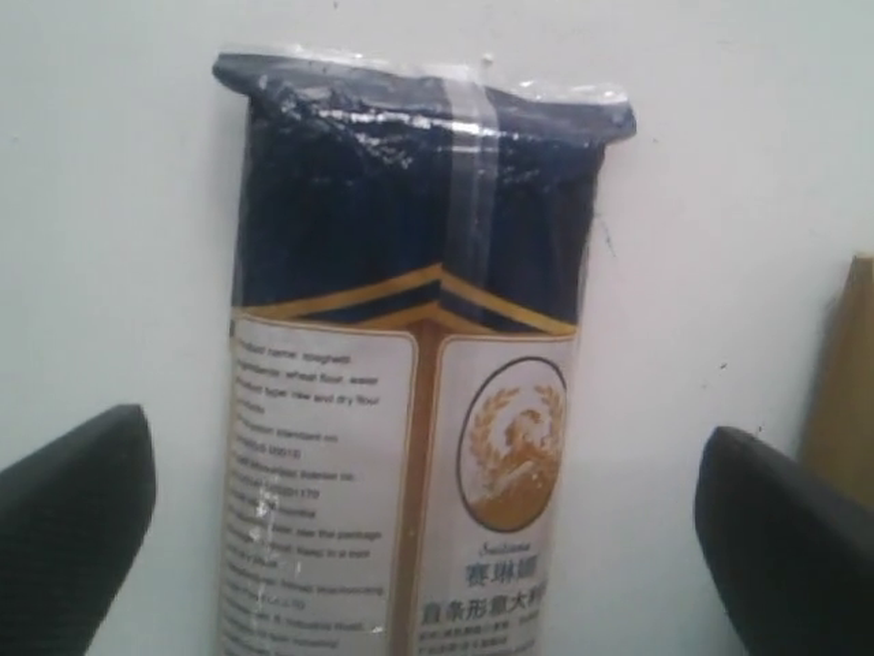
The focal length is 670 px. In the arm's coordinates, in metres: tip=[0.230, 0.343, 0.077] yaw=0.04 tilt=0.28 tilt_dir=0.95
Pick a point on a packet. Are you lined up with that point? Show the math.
Packet: at (410, 342)
Spot straight below the gripper: (409, 425)
Offset right in the image ≈ 0.001 m
Offset up in the image ≈ 0.019 m
Image right, in the arm's axes = (cos(yaw), sin(yaw)) = (cos(0.04), sin(0.04)) = (0.999, 0.040)
Image up, in the arm's axes = (-sin(yaw), cos(yaw)) = (-0.040, 0.999)
Move = offset right × image right + offset up × image up = 0.001 × (0.999, 0.040) + 0.019 × (-0.040, 0.999) = (0.000, 0.019) m
Goal = tip + move = (0.230, 0.343) + (0.000, 0.019) = (0.230, 0.362) m
Distance to move = √(0.000² + 0.019²) = 0.019 m
Lined up (within 0.02 m)? 0.019 < 0.02, so yes
